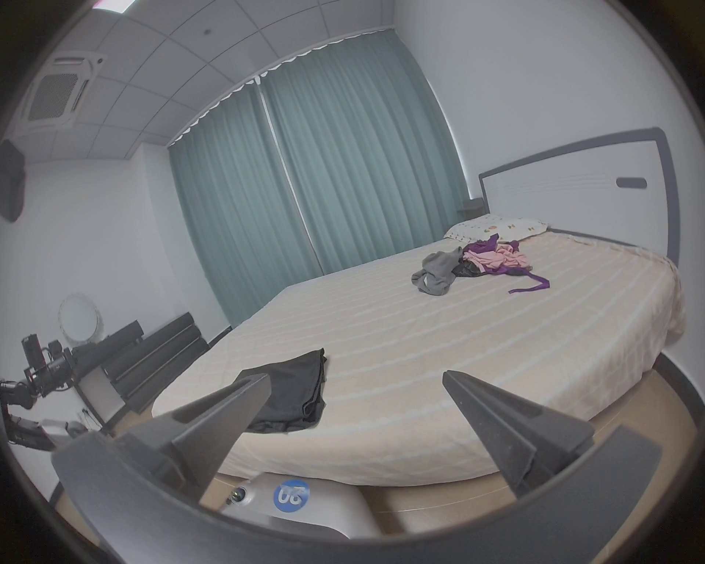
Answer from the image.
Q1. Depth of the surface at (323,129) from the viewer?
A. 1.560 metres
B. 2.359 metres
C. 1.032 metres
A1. A. 1.560 metres

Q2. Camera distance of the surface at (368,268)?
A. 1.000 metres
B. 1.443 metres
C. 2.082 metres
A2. B. 1.443 metres

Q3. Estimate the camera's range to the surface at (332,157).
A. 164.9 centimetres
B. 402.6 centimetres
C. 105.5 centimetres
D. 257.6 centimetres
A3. A. 164.9 centimetres

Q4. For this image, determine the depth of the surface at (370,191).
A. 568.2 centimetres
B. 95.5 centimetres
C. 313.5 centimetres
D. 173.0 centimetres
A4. D. 173.0 centimetres

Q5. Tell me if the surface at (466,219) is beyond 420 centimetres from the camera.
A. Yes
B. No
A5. B. No

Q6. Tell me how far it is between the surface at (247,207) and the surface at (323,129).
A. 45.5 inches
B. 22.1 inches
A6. A. 45.5 inches

